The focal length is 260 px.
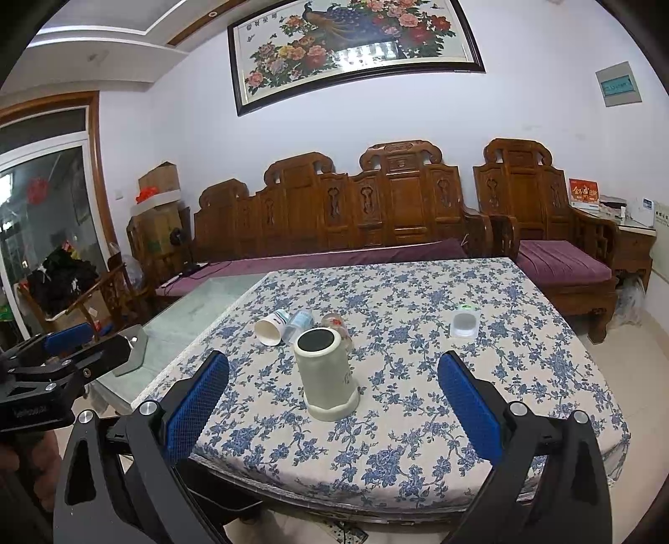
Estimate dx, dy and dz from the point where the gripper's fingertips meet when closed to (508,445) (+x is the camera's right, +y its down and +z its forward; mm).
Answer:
(51, 12, -77)

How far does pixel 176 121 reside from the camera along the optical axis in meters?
1.75

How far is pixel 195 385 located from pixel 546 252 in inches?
58.19

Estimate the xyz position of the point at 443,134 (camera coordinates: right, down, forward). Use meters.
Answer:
(0.690, -0.925, 1.312)

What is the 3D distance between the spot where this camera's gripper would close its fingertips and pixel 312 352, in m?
0.21

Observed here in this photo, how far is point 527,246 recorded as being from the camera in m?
1.10

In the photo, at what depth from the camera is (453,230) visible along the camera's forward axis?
55.78 inches

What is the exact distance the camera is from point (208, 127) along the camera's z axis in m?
1.71

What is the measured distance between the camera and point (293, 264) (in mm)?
1544

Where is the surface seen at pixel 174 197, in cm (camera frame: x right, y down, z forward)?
(-143.1, -75.9, 191.1)

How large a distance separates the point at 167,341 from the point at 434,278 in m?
0.88

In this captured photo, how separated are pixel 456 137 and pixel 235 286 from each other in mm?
1524

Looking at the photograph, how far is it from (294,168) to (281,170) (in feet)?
0.35

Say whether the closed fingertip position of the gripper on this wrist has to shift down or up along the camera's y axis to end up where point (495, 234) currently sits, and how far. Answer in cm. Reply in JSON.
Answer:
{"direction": "up", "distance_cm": 25.5}

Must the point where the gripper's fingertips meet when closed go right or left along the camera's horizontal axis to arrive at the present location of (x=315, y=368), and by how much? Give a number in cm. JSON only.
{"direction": "left", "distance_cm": 2.5}

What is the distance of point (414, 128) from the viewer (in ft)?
4.44

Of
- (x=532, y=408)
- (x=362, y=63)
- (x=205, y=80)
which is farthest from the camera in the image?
(x=205, y=80)

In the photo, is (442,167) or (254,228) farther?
(254,228)

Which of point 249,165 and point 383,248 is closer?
point 383,248

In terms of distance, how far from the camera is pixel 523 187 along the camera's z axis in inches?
47.46

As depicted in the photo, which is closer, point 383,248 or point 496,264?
point 496,264

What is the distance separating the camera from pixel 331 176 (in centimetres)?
160.2

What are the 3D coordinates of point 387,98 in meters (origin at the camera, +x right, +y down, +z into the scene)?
(0.350, -1.178, 1.318)

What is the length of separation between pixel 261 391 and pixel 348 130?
159.8cm

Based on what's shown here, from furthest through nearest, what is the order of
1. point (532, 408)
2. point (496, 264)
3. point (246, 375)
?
point (496, 264), point (246, 375), point (532, 408)

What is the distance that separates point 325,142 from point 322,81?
469mm

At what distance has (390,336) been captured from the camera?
548 millimetres
